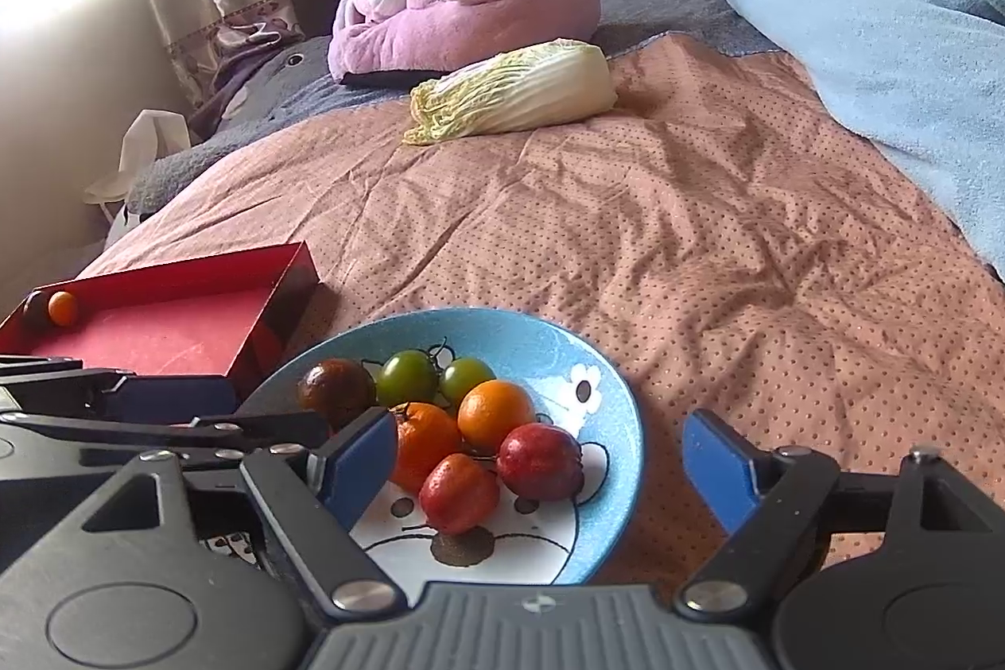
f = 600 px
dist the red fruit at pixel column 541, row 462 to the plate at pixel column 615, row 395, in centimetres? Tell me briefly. Estimated: 4.8 cm.
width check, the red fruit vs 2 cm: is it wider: Yes
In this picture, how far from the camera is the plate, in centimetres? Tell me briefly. Roughly 25.8 cm from the viewpoint.
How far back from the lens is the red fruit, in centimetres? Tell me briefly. Somewhere near 23.1 cm.
